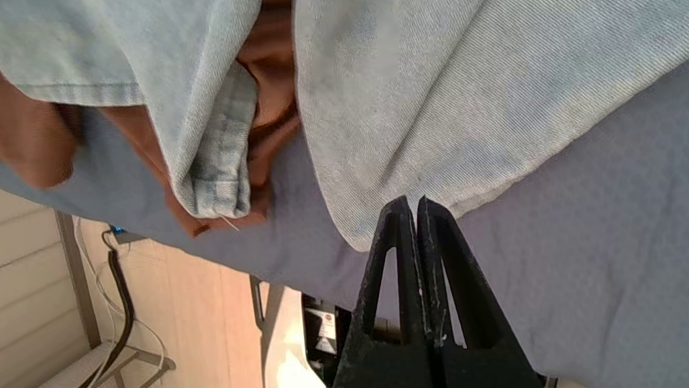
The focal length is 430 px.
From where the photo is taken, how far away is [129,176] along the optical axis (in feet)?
1.336

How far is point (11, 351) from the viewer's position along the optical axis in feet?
4.585

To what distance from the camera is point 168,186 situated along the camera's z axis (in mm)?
355

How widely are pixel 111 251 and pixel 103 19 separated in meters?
1.339

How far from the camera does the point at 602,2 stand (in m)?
0.202

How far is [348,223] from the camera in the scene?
28.7 cm

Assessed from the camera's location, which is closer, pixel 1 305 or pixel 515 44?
pixel 515 44

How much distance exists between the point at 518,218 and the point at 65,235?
1.625 meters

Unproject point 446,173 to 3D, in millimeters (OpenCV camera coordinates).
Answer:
(60, -12, 251)

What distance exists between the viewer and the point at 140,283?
1456 mm

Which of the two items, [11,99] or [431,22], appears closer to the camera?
[431,22]

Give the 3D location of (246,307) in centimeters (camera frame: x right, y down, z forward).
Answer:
(-28.6, 33.5, 128.7)

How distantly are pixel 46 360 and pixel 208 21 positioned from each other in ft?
5.463

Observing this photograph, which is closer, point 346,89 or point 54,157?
point 346,89

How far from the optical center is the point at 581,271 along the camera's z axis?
0.839 feet

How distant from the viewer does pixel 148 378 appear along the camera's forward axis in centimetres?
156.6

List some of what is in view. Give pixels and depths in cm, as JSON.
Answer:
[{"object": "denim leg", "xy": [451, 70], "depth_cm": 23.8}]

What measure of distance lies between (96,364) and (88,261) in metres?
0.376
